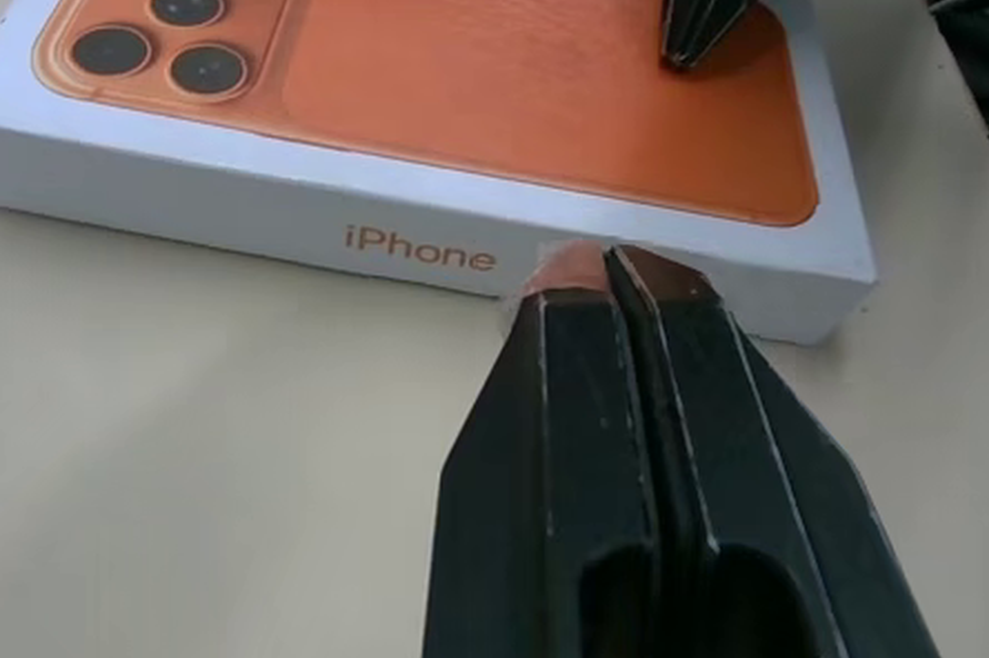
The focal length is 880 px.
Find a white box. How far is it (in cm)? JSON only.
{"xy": [247, 194], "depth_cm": 16.2}
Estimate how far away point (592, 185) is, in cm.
17.2
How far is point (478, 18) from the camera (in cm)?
19.4
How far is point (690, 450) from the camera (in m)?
0.062
